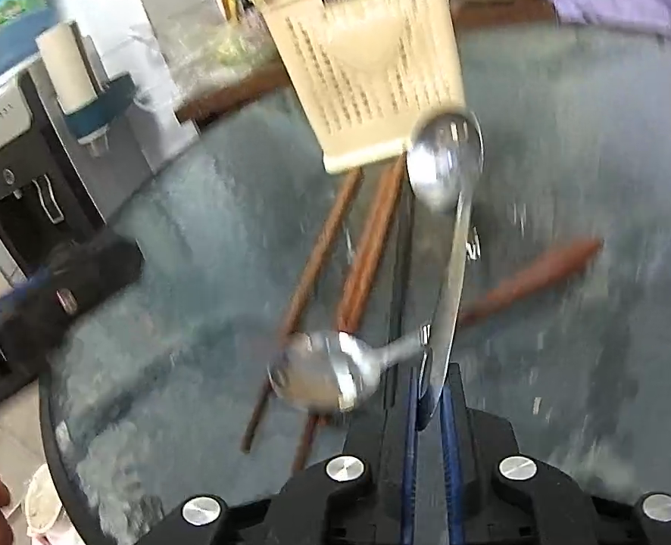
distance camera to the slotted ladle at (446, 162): 0.289 metres
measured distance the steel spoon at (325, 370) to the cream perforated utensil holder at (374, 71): 0.240 metres
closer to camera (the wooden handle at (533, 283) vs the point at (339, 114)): The wooden handle at (533, 283)
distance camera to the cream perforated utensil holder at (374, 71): 0.336 metres
